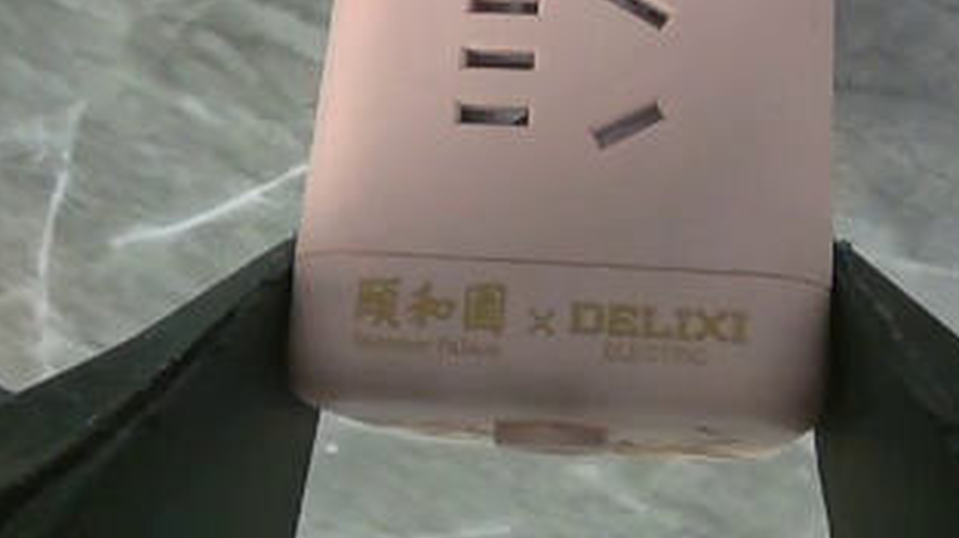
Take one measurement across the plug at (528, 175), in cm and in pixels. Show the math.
Physical size ≈ 5.4 cm
Opposite edges: (312, 168), (831, 186)
Size in pixels = √((831 - 312)² + (186 - 168)²) = 519 px
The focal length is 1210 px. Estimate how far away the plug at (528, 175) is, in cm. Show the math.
Depth = focal length · physical size / size in pixels = 1210 · 5.4 / 519 = 12.6 cm
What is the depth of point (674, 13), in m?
0.129
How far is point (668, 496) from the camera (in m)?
0.308
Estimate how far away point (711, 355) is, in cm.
11.8
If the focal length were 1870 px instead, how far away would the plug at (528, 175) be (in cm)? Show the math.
Depth = focal length · physical size / size in pixels = 1870 · 5.4 / 519 = 19.5 cm
